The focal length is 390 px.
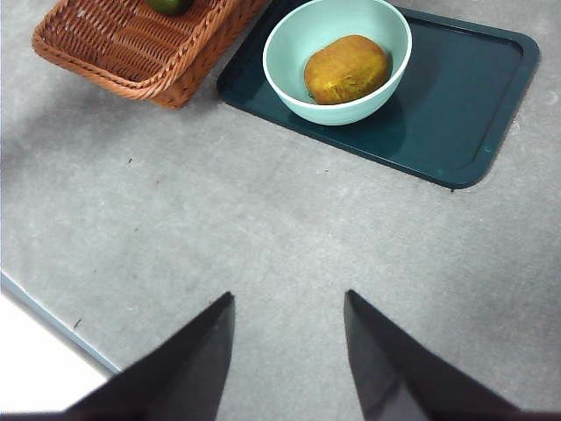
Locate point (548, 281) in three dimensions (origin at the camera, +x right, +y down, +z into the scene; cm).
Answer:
(18.2, 5.1, 27.7)

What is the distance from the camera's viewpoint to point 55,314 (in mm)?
344

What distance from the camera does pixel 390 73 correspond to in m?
0.339

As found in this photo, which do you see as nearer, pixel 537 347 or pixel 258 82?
pixel 537 347

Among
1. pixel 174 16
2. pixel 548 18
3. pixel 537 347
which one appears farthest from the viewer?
pixel 174 16

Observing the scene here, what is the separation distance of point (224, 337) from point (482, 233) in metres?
0.253

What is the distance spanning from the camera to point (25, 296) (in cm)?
35.7

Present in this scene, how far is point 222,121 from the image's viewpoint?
0.394m

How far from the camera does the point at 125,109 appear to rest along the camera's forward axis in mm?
427

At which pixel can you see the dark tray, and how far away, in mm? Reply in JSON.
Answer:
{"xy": [465, 105], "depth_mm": 341}

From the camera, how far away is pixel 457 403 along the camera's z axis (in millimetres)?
67

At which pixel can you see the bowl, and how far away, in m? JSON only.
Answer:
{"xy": [285, 60], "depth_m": 0.354}

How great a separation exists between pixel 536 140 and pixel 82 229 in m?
0.403

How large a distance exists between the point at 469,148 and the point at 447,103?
1.90 inches

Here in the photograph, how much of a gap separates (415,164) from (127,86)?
10.11 inches

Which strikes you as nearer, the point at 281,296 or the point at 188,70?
the point at 281,296

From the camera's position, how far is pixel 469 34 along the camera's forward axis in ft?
1.211

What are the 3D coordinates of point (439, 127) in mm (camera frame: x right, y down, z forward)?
(129, -70, 337)

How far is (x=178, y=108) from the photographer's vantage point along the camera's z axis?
0.408 metres
